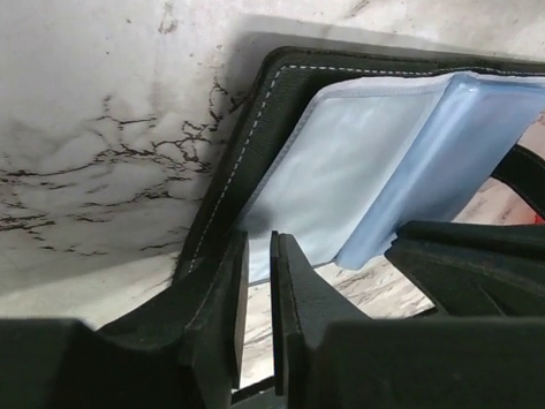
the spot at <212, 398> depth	8.0 centimeters
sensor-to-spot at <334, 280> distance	23.5 centimeters
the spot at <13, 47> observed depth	7.7 centimeters
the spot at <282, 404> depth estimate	38.0 centimeters
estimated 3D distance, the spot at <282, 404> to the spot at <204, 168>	31.2 centimeters
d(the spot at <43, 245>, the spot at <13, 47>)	5.5 centimeters
